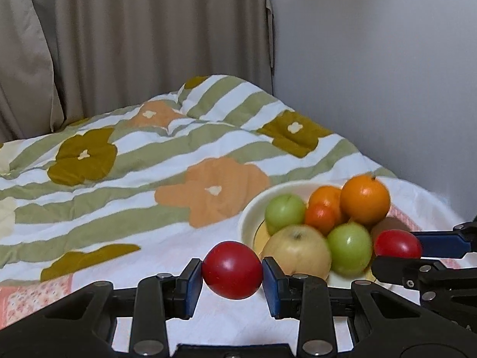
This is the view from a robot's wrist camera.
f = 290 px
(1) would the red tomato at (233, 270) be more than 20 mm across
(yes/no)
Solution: yes
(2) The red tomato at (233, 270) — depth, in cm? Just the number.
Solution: 14
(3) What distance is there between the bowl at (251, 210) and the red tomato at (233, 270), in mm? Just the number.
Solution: 221
